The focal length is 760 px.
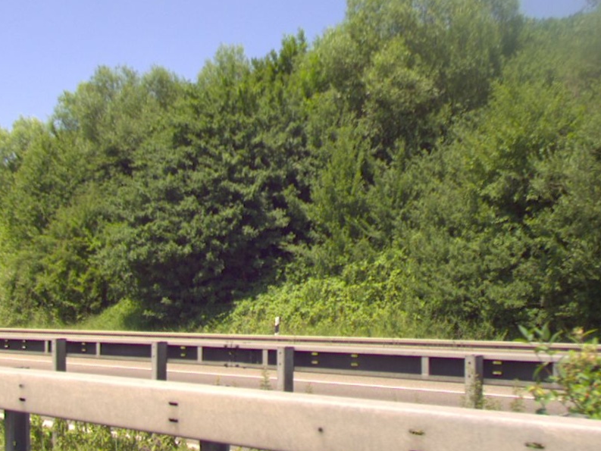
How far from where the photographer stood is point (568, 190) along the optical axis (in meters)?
23.7

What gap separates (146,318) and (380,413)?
23887 millimetres

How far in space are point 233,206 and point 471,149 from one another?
33.8 ft

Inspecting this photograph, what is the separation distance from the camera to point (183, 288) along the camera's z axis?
32889 mm

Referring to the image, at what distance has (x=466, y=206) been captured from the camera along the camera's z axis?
2669 cm

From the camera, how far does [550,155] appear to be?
78.5 feet

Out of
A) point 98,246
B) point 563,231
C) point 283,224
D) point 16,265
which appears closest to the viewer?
point 563,231

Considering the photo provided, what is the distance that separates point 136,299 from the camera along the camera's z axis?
110 feet

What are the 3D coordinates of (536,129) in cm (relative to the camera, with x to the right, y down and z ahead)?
(744, -291, 2533)

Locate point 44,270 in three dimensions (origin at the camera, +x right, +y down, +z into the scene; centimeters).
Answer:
(-1351, 227, 3870)

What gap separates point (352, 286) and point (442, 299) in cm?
447

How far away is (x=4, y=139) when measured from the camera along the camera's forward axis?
55.2 metres

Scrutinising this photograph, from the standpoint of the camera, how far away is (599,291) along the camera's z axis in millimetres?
22088

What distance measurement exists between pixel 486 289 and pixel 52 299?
22987mm

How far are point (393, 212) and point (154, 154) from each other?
11.2m

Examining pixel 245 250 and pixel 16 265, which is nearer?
pixel 245 250

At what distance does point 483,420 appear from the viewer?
1053 centimetres

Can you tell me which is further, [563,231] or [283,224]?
[283,224]

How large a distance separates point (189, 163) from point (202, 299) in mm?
5810

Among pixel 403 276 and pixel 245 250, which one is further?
pixel 245 250

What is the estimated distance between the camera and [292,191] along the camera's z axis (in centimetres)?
3005

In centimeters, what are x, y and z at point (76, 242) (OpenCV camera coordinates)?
(-1132, 79, 3721)

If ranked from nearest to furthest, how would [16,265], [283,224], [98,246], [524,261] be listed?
[524,261], [283,224], [98,246], [16,265]
